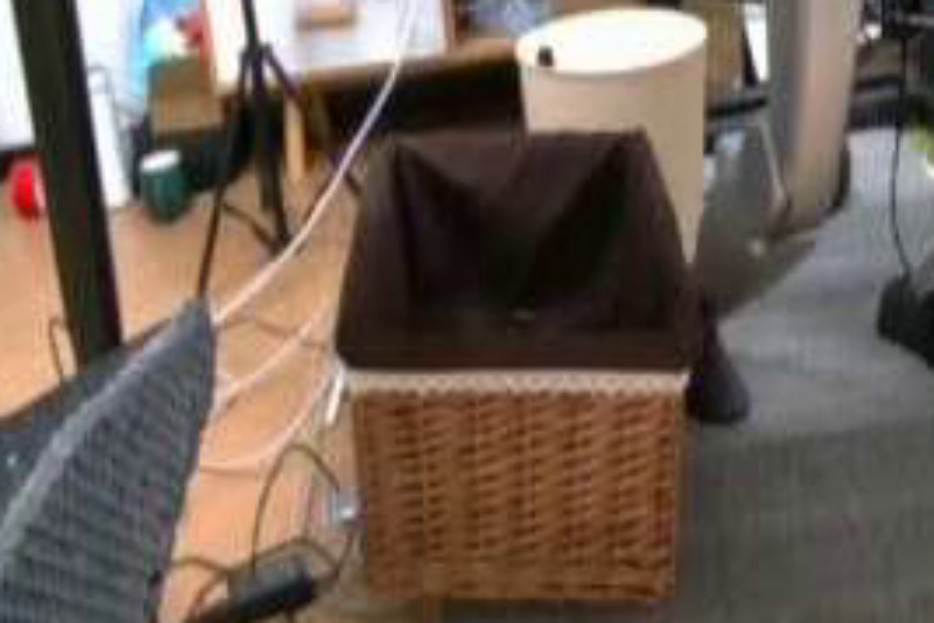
How long is the wicker basket located at (x=515, y=484) in actual size? Reply in plain English.
The real-world length of the wicker basket located at (x=515, y=484) comes to approximately 28.2 cm.
Let me know the depth of the wicker basket located at (x=515, y=484). Reply in plain English.
From the look of it, the wicker basket located at (x=515, y=484) is 101.3 cm from the camera.
Estimate the camera's range to the grey platform. Reply in plain English.
The distance between the lens and the grey platform is 108.0 cm.
